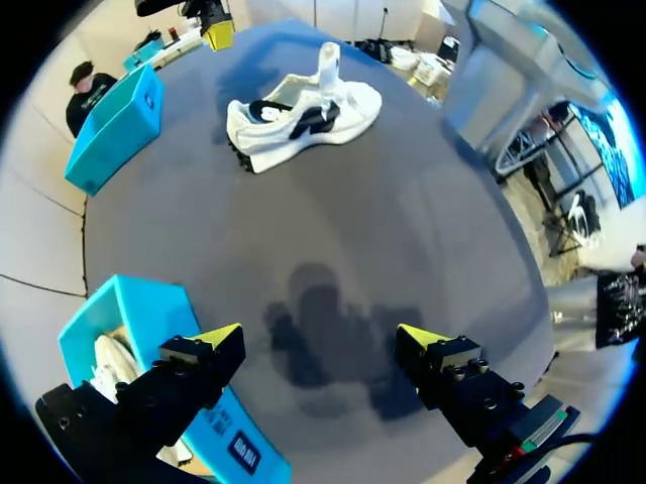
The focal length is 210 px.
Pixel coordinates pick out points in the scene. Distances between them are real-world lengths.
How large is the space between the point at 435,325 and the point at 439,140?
14.25 inches

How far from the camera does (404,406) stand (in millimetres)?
243

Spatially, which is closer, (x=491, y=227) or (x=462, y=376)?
(x=462, y=376)

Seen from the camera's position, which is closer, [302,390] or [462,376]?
[462,376]

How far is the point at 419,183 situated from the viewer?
0.33m

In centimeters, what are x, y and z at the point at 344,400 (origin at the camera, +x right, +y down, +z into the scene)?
(3.4, 22.2, 24.9)

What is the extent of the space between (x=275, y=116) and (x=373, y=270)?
27.7 cm

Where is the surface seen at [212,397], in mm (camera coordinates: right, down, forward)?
(-43, 60, 61)

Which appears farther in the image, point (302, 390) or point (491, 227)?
point (491, 227)

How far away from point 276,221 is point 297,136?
13.9 cm

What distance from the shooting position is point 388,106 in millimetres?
381

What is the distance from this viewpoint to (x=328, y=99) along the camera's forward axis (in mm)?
269

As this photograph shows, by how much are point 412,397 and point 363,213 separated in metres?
0.30

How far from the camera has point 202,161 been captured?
34.2 centimetres

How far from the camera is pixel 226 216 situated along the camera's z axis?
0.31 meters

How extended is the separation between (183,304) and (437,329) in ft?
1.26

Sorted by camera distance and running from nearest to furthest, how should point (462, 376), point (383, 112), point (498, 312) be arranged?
point (462, 376) < point (498, 312) < point (383, 112)

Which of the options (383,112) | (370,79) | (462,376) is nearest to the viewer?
(462,376)

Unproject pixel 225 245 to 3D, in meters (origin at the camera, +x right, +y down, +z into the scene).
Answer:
(-0.145, -0.002, 0.302)

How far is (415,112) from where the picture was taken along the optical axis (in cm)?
38.0

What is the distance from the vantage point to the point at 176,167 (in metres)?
0.34

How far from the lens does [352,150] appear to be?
34.6cm

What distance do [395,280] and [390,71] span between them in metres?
0.57
